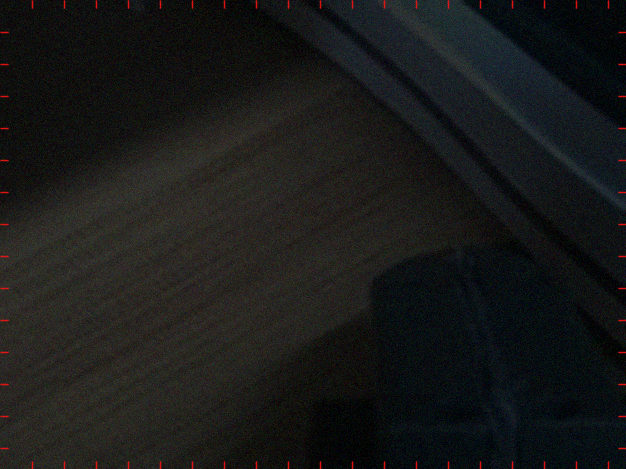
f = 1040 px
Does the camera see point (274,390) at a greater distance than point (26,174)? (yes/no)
No.
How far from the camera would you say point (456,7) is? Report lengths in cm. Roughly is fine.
12 centimetres.
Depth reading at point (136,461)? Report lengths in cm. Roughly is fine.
11 centimetres.
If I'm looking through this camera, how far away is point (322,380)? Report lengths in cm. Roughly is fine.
12 centimetres.
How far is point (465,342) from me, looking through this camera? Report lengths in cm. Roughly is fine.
9 centimetres.
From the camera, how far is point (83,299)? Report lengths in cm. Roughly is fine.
13 centimetres.
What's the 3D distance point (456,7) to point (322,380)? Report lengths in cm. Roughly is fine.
4 centimetres.
